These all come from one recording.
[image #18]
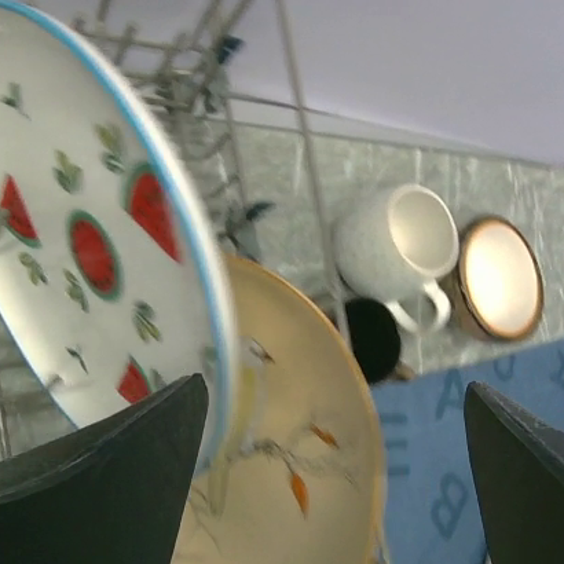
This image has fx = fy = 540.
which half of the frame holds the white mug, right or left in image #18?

Right

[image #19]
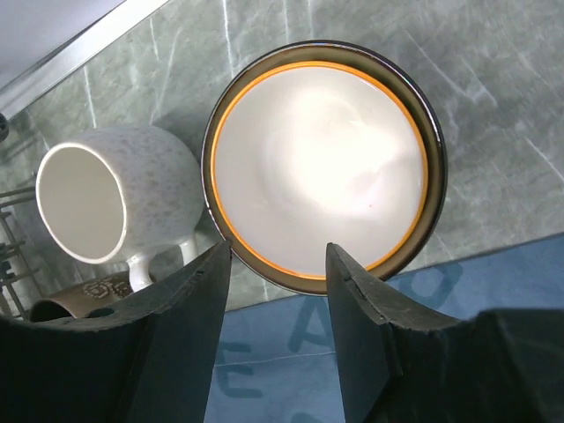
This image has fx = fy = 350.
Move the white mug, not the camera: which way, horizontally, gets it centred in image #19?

Right

